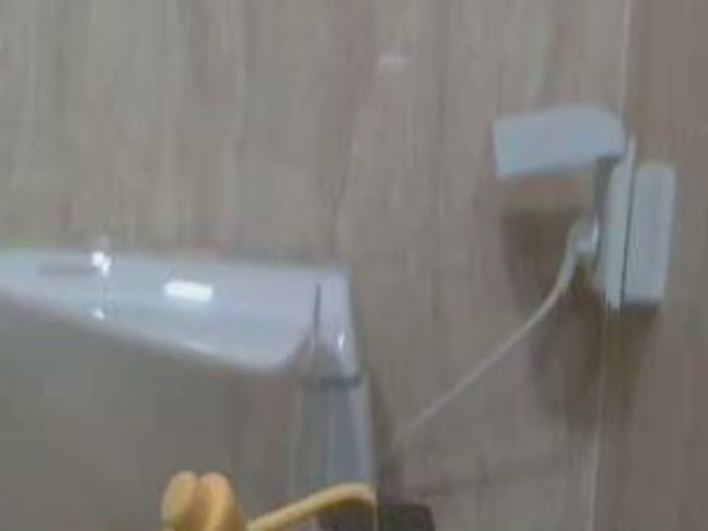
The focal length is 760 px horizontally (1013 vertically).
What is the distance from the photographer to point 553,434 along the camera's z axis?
2.485 ft

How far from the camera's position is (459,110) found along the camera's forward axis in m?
0.724

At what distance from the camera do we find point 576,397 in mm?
750

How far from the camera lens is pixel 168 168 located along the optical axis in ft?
2.442

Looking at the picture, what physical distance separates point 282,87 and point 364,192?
11.0cm

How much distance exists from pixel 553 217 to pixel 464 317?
112 millimetres

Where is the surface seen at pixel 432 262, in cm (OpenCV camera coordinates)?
(7.8, -0.3, 74.7)

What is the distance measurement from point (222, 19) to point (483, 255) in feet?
1.012

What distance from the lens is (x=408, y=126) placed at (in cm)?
73.1

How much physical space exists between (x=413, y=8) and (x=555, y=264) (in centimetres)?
23.0

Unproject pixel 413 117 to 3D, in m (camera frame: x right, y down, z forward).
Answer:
(0.058, -0.107, 0.730)

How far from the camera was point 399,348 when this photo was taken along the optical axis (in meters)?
0.744

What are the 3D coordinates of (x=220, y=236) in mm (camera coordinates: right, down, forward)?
(-131, -22, 741)

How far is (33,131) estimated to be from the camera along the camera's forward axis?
0.745 m

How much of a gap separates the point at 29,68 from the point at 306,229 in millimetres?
299

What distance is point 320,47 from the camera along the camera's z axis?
736mm

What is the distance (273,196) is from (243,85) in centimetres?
8.7

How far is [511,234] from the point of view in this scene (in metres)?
0.740
